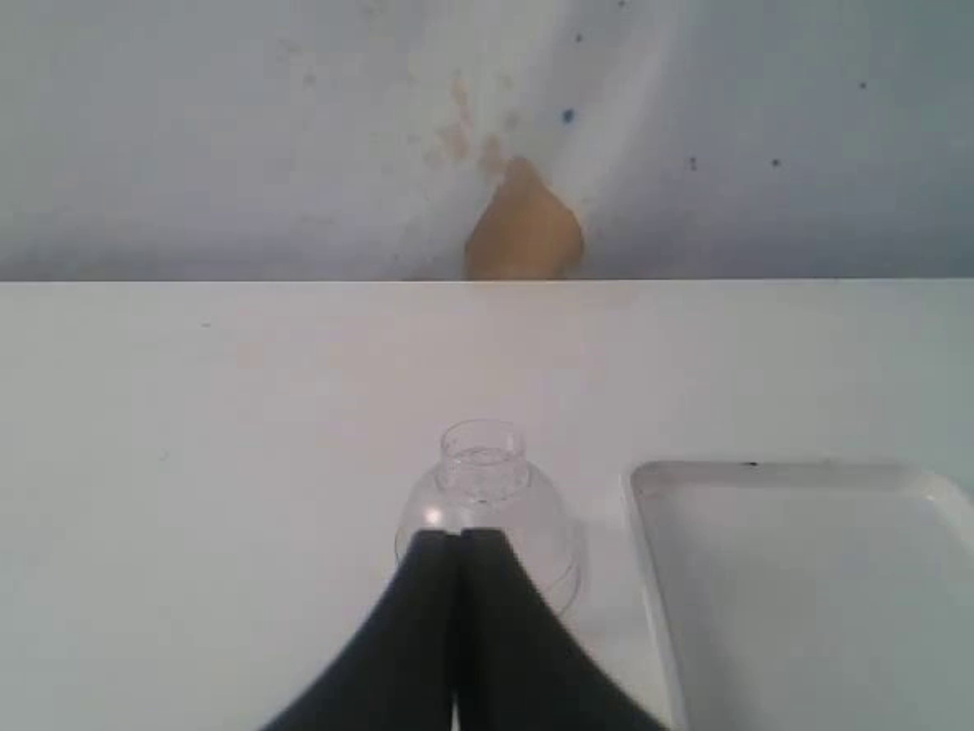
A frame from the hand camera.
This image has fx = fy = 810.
Input: Someone directly in front of the camera, looking back at it, wants to face the tray at x=810, y=626. Should they turn right or left?
Output: Left
Input: If you covered the right half of this photo with your hand, would most of the tray at x=810, y=626 still be visible?
Output: No
